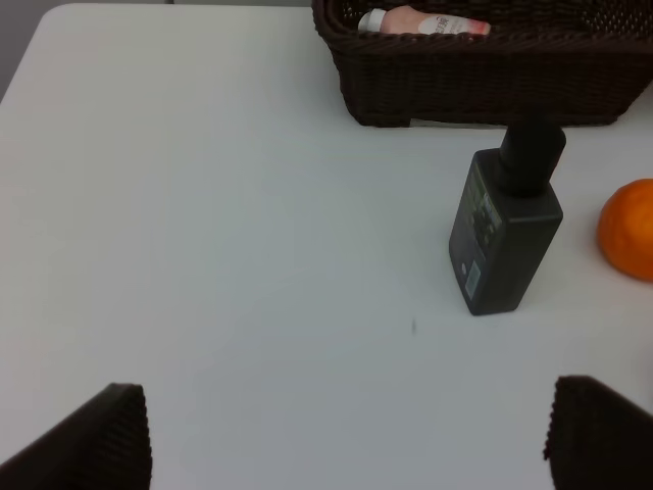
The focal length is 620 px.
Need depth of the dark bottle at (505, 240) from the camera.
365 mm.
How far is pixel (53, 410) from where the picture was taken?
385 mm.
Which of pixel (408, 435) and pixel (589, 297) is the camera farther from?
Pixel (589, 297).
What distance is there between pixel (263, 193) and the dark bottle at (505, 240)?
215 mm.
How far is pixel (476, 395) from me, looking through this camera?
396 mm.
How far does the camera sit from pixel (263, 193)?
508 mm.
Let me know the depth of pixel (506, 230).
359 mm.
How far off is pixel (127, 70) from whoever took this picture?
611 mm.
